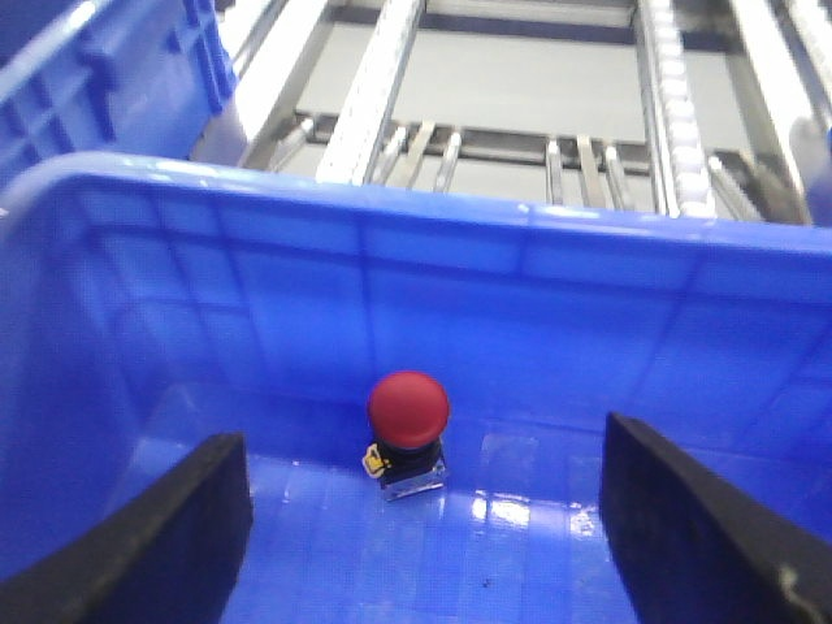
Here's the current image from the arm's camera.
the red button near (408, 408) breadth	3.7 centimetres
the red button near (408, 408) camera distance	29.1 centimetres
